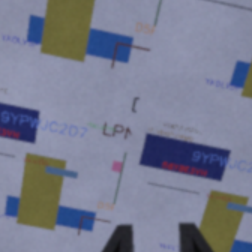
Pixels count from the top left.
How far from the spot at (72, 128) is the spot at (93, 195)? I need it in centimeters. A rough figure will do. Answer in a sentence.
The Euclidean distance from the spot at (93, 195) to the spot at (72, 128) measures 4cm.
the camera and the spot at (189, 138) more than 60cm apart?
No.
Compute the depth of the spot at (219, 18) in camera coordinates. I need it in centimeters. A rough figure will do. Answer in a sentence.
The spot at (219, 18) lies at roughly 24cm from the camera.
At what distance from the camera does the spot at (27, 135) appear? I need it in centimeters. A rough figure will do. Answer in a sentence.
The spot at (27, 135) appears at a camera distance of 26cm.
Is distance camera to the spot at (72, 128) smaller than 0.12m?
No.
